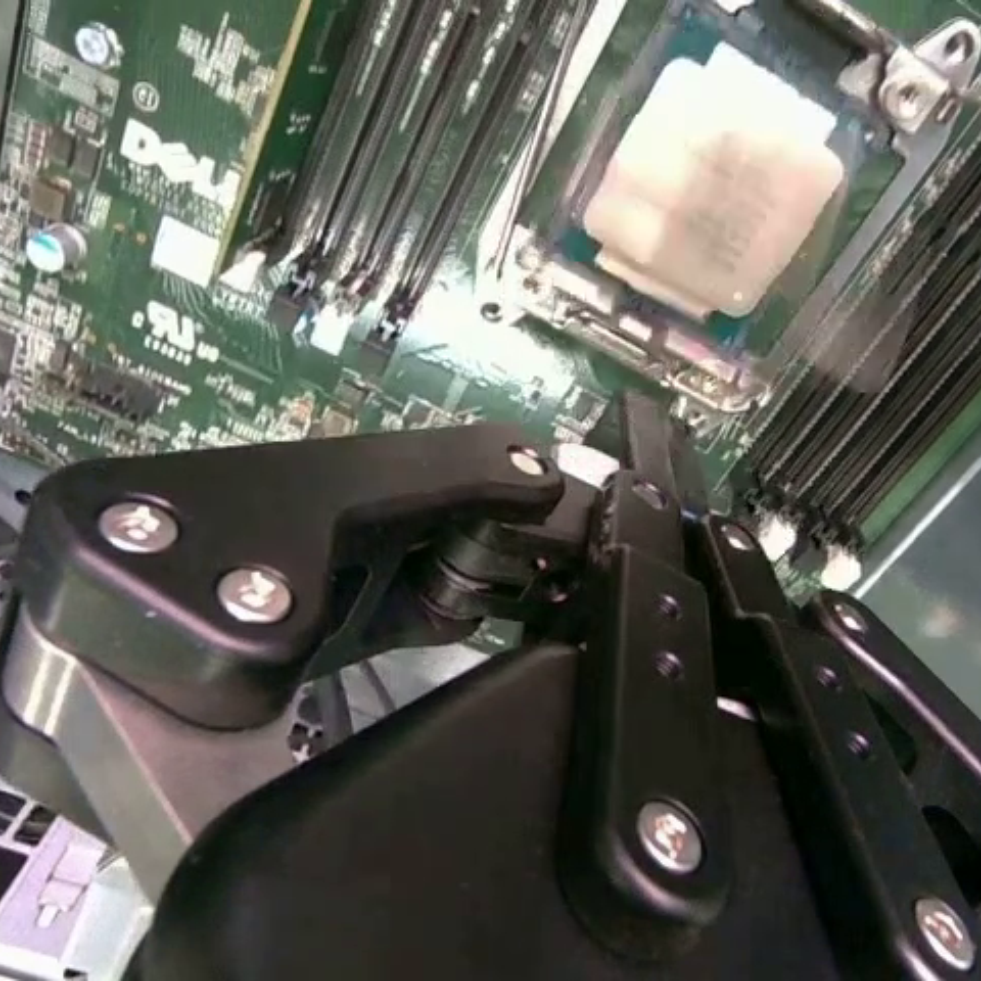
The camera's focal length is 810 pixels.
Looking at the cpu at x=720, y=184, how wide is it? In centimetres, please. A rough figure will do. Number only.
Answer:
4
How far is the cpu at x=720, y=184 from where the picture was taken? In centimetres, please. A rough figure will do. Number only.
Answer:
17
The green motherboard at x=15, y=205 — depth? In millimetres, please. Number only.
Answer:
178
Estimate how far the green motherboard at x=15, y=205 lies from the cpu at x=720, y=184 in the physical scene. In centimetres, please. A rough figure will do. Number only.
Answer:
15
